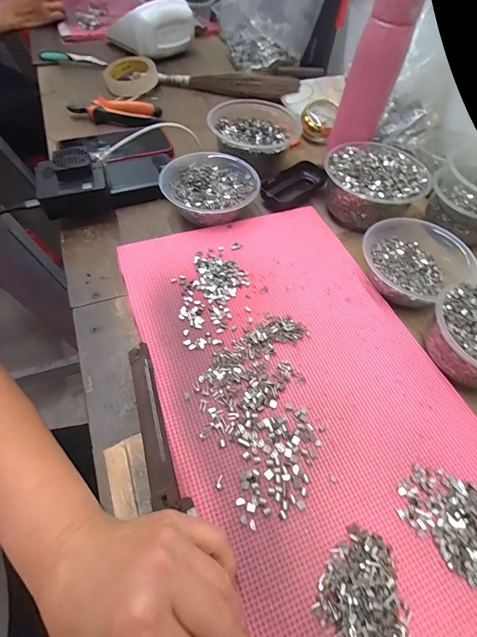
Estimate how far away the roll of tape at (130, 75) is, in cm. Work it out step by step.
Opposite edges: (103, 76), (158, 76)
True size parallel to the image plane ≈ 10.9 cm
Size in pixels = 158 - 103 = 55 px
Focal length ≈ 330 px
Distance from the camera = focal length * true size / size in pixels = 330 * 10.9 / 55 = 65.4 cm
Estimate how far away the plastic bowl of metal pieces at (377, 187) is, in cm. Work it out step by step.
Opposite edges: (326, 186), (431, 186)
True size parallel to the image plane ≈ 14.1 cm
Size in pixels = 431 - 326 = 105 px
Distance from the camera = focal length * true size / size in pixels = 330 * 14.1 / 105 = 44.3 cm
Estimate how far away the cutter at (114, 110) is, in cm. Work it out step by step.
Opposite edges: (67, 109), (162, 115)
True size parallel to the image plane ≈ 16.8 cm
Size in pixels = sqrt((162 - 67)^2 + (115 - 109)^2) = 95 px
Distance from the camera = focal length * true size / size in pixels = 330 * 16.8 / 95 = 58.4 cm
